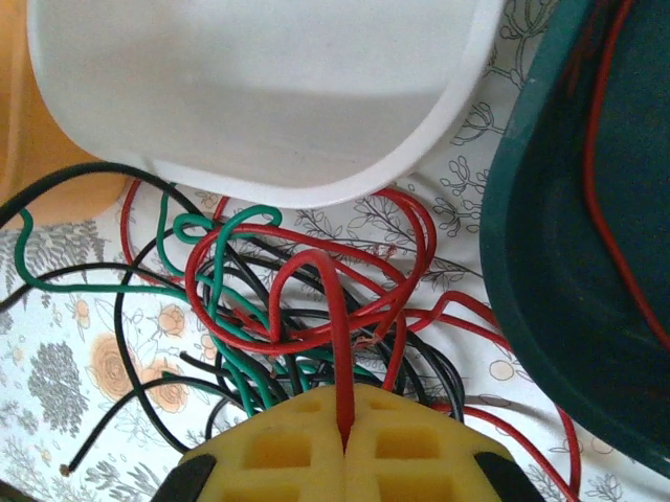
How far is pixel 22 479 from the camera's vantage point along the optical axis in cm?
28.8

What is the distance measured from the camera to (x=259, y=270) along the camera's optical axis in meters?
0.193

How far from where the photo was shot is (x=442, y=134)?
0.092 m

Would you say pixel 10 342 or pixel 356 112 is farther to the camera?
pixel 10 342

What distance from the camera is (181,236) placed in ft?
0.644

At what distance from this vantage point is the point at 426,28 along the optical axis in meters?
0.151

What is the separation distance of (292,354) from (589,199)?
124 millimetres

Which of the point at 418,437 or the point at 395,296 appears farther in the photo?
the point at 395,296

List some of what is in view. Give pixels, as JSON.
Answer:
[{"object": "single red cable", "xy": [337, 315]}, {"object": "teal tray", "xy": [523, 263]}]

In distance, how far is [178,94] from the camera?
0.202m

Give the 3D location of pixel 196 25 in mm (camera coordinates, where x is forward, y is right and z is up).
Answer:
(193, -68, 107)

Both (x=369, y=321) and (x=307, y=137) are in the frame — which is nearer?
(x=369, y=321)

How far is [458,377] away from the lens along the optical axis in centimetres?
15.7

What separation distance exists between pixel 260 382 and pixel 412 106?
0.433ft

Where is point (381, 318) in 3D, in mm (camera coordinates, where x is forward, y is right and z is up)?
(149, 16, -25)

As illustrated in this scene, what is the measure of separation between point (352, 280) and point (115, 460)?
197 millimetres

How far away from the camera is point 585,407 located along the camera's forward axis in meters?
0.094

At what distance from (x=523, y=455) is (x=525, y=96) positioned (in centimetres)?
13.3
